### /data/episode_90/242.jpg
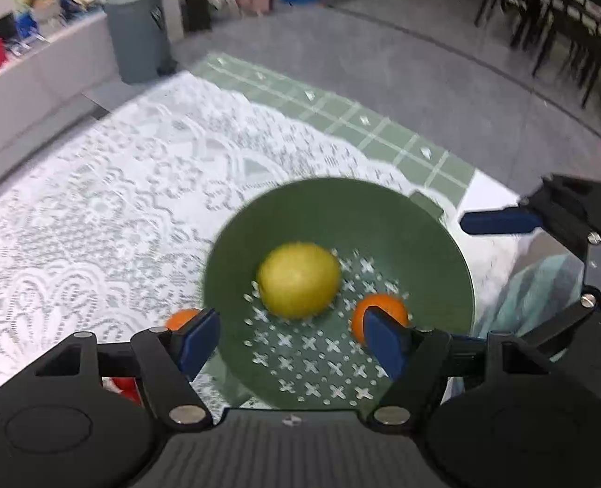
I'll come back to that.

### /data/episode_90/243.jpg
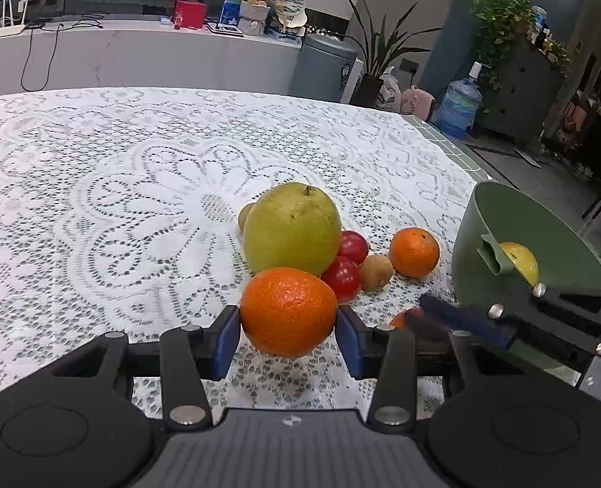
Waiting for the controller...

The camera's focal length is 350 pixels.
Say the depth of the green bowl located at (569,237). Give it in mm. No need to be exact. 301 millimeters
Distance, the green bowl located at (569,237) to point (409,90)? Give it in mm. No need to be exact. 2014 millimeters
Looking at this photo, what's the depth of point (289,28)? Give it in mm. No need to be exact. 1505 millimeters
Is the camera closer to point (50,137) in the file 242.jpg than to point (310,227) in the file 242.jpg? No
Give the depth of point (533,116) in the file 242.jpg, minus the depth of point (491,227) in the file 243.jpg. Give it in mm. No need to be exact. 987 millimeters
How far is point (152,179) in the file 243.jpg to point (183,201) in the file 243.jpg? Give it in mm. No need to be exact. 41 millimeters
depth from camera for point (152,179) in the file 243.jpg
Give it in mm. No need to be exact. 283 millimeters
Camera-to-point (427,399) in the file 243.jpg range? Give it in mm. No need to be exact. 203 millimeters
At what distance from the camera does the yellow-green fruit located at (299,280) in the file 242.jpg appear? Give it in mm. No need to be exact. 263 millimeters
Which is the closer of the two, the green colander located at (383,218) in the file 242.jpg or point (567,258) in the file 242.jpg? Point (567,258) in the file 242.jpg
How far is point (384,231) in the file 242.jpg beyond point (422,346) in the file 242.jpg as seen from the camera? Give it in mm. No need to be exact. 211 millimeters
